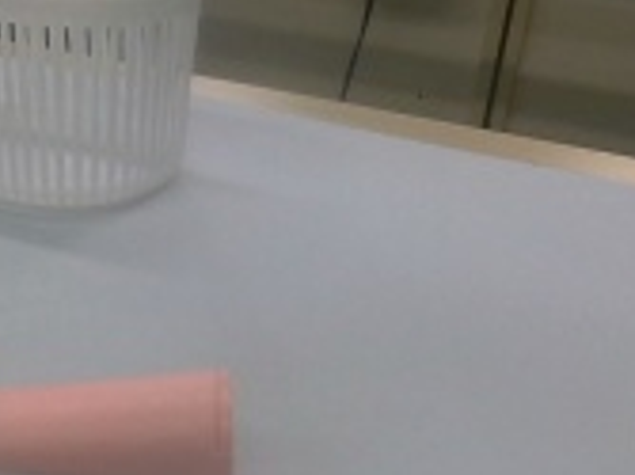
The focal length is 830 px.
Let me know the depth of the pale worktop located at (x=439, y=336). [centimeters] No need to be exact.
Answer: 29
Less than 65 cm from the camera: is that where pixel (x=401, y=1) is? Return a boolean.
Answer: False
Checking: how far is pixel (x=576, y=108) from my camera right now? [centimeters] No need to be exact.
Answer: 152
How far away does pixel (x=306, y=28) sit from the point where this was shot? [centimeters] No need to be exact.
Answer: 159
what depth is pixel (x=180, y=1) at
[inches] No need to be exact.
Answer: 13
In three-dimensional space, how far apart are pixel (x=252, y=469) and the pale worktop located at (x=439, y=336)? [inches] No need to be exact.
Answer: 4
